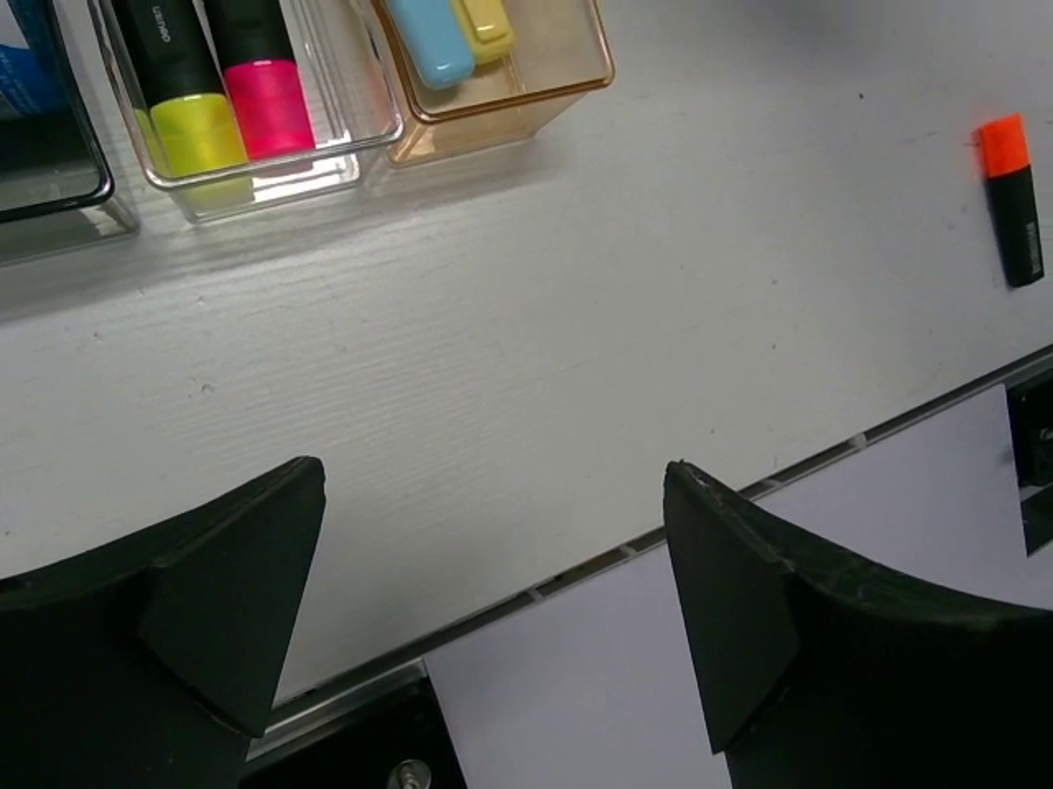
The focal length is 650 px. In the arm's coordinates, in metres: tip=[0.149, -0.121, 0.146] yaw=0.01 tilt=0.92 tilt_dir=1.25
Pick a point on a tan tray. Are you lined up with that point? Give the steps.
Tan tray: at (510, 102)
Where the gripper would land, going straight down: (378, 430)
Error right in the picture ≈ 0.033 m
Error up in the picture ≈ 0.118 m
Picture right, in the arm's axes = (cos(yaw), sin(yaw)) = (cos(0.01), sin(0.01)) = (1.000, 0.010)
Picture up, in the arm's axes = (-sin(yaw), cos(yaw)) = (-0.010, 1.000)
Move = error right * picture right + error up * picture up = 0.033 * (1.000, 0.010) + 0.118 * (-0.010, 1.000) = (0.032, 0.118) m
Goal = tip + move = (0.149, -0.121) + (0.032, 0.118) = (0.181, -0.003) m
Distance to move = sqrt(0.032^2 + 0.118^2) = 0.122 m
Lined up (within 0.02 m)? 0.122 >= 0.02, so no
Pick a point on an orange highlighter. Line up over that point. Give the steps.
Orange highlighter: at (1007, 198)
Where the gripper would land, going straight down: (378, 430)
Error right in the picture ≈ 0.384 m
Error up in the picture ≈ 0.135 m
Picture right, in the arm's axes = (cos(yaw), sin(yaw)) = (cos(0.01), sin(0.01)) = (1.000, 0.010)
Picture up, in the arm's axes = (-sin(yaw), cos(yaw)) = (-0.010, 1.000)
Move = error right * picture right + error up * picture up = 0.384 * (1.000, 0.010) + 0.135 * (-0.010, 1.000) = (0.383, 0.139) m
Goal = tip + move = (0.149, -0.121) + (0.383, 0.139) = (0.532, 0.018) m
Distance to move = sqrt(0.383^2 + 0.139^2) = 0.407 m
Lined up to begin with (within 0.02 m)? 0.407 >= 0.02, so no
